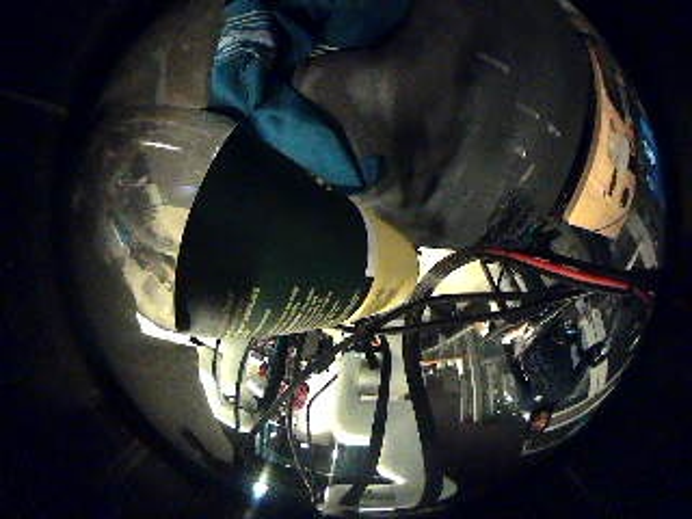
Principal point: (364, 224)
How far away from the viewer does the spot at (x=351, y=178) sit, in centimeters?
about 21.7 centimeters
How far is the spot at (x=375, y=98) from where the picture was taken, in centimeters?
about 16.6 centimeters
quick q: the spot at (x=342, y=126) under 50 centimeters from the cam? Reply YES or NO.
YES
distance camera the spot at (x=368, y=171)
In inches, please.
about 8.3 inches
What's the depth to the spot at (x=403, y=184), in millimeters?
about 229 millimeters
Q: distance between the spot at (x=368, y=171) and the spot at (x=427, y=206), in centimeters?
about 10.8 centimeters
